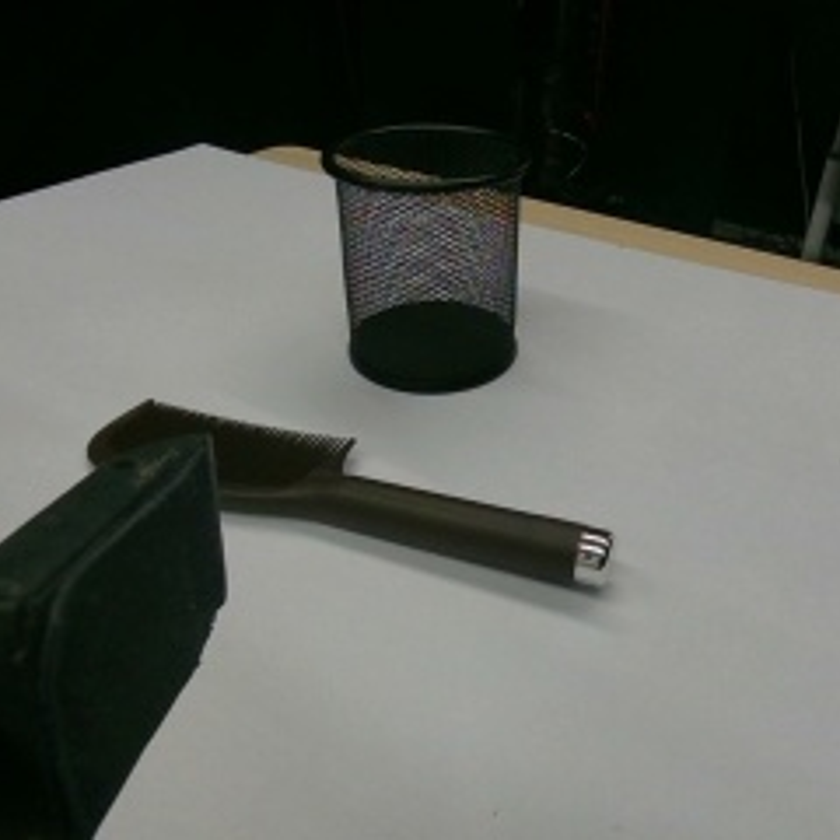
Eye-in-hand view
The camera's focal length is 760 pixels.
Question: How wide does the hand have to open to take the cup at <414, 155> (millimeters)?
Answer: A grasp on the cup at <414, 155> requires a jaw opening of about 74 millimeters.

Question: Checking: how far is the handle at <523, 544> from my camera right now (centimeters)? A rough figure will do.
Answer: The range from the camera to the handle at <523, 544> is 25 centimeters.

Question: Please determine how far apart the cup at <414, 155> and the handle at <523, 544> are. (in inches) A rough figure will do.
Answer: The actual distance between the cup at <414, 155> and the handle at <523, 544> is close to 8 inches.

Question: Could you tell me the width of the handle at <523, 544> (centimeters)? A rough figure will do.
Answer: A grasp on the handle at <523, 544> requires a jaw opening of about 2 centimeters.

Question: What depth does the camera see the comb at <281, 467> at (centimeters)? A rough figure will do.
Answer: Relative to the camera, the comb at <281, 467> sits at a depth of 29 centimeters.

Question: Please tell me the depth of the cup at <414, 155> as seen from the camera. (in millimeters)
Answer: In this image, the depth of the cup at <414, 155> is roughly 357 millimeters.

